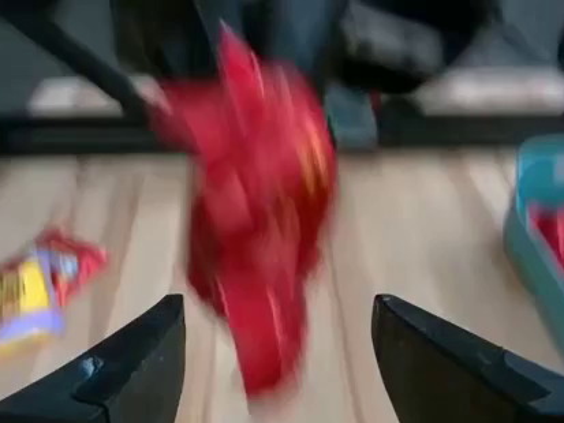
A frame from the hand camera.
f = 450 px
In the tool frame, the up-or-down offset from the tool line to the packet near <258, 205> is 3.4 cm up.
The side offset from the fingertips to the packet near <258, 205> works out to 0.9 cm left.
